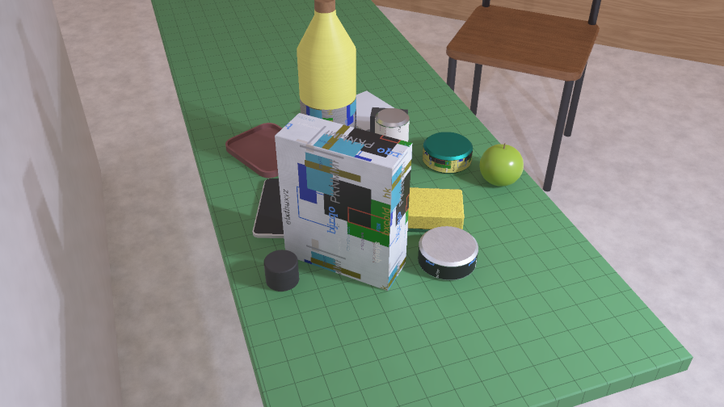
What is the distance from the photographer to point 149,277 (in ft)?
6.85

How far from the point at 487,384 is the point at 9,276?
0.63 metres

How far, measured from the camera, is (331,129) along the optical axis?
902 millimetres

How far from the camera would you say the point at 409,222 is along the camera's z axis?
1.05 m

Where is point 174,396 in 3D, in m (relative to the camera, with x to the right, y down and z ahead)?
(-0.473, 0.488, 1.757)

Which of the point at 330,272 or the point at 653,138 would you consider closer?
the point at 330,272

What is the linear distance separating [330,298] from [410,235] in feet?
0.58

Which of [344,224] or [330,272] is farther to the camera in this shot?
[330,272]

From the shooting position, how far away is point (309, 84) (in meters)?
1.03

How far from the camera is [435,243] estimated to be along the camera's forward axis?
992 mm

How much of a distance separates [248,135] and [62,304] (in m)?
0.45

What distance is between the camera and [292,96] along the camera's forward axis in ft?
4.55

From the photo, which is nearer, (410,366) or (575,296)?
(410,366)

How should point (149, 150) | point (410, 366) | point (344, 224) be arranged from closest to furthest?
point (410, 366) → point (344, 224) → point (149, 150)

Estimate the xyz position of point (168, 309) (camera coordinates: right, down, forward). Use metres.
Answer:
(-0.553, 0.304, 1.987)

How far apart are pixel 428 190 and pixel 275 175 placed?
0.869 ft

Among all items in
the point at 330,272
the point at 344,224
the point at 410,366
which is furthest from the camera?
the point at 330,272

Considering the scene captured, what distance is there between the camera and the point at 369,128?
1206mm

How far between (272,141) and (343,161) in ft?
1.37

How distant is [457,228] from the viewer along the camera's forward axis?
1017 mm

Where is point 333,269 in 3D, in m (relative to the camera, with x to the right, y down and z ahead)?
(-0.041, 0.094, 0.992)

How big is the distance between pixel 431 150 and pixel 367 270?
0.991 feet

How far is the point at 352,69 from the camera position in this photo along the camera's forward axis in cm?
103.3
